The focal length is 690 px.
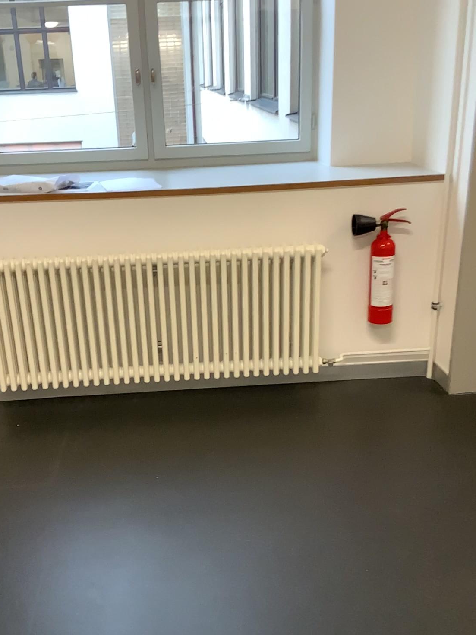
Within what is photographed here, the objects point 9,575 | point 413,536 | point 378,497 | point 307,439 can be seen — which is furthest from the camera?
point 307,439

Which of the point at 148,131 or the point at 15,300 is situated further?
the point at 148,131

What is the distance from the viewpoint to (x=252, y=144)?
3672mm

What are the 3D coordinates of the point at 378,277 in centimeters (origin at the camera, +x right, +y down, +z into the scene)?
(65, -18, 320)

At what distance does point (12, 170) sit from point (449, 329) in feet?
7.62

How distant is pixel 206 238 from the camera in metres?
3.07

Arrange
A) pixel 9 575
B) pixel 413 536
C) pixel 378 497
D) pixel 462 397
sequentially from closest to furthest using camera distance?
pixel 9 575 → pixel 413 536 → pixel 378 497 → pixel 462 397

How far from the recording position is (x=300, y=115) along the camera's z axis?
11.5 ft

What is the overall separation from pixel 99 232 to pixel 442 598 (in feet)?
6.48

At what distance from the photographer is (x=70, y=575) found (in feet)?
6.81

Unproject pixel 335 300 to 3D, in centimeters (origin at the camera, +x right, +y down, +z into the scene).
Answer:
(46, -8, 324)

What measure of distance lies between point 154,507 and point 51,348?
97 centimetres

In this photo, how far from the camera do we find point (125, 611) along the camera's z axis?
6.34 ft

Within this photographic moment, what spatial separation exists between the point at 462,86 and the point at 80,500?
222 centimetres

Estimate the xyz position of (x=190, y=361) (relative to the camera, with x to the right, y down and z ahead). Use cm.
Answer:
(-22, 20, 312)

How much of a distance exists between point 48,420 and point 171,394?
1.91 ft

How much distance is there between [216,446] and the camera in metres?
2.81

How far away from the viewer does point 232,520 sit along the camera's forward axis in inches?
92.0

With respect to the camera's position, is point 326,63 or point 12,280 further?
point 326,63

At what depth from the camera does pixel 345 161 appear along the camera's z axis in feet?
11.4

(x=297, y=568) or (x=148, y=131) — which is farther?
(x=148, y=131)

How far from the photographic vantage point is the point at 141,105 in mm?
3568

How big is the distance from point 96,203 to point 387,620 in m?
2.00
